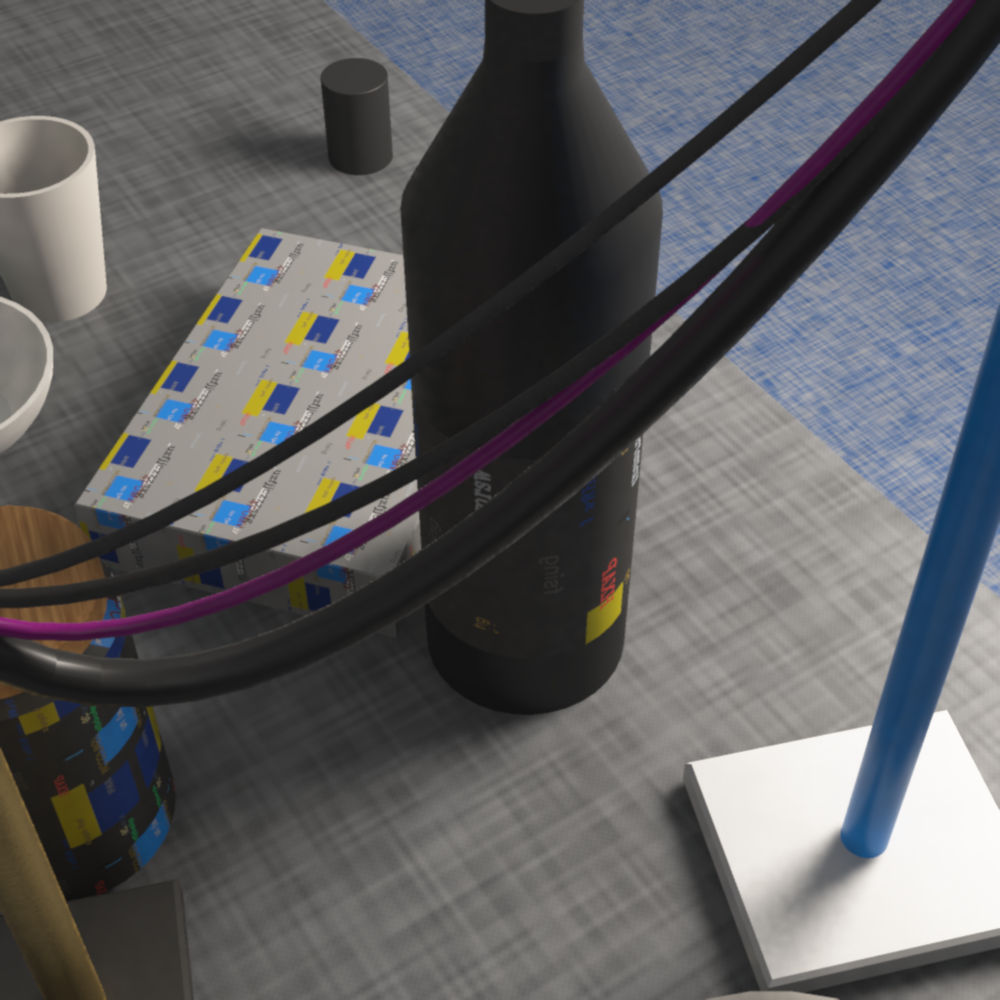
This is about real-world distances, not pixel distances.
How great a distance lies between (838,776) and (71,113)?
0.643 meters

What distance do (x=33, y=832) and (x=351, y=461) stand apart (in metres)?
0.272

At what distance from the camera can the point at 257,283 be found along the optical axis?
2.595 feet

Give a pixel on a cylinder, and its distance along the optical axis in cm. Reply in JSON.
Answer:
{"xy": [357, 116], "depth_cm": 89.4}

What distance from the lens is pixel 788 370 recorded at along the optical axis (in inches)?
78.72

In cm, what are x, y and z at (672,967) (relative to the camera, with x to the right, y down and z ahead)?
(6.5, 17.5, 57.9)

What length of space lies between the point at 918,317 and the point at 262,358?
1492 mm

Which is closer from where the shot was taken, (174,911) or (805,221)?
(805,221)

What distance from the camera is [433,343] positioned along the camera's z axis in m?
0.366

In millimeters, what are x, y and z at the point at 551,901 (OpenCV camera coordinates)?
(20, 155, 598)

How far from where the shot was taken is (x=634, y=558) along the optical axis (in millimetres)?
718

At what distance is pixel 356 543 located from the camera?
40.8 cm

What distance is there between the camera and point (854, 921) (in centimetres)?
57.6

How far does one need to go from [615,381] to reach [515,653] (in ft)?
0.472

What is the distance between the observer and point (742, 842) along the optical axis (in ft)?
1.964

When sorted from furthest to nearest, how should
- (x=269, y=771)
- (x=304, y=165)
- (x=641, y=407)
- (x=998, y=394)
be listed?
1. (x=304, y=165)
2. (x=269, y=771)
3. (x=998, y=394)
4. (x=641, y=407)

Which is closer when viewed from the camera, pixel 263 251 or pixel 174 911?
pixel 174 911

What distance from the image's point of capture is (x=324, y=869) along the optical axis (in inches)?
23.94
